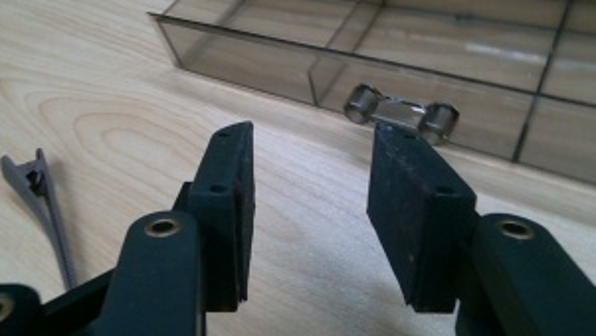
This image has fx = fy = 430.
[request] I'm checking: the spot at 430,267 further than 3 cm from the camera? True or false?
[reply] True
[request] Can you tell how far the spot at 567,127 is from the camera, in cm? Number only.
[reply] 11.7
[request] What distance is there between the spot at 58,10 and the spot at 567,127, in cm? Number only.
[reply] 28.4
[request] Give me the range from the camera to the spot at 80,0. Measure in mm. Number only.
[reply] 267
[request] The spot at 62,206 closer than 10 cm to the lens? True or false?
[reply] False
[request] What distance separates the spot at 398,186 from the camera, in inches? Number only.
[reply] 3.3
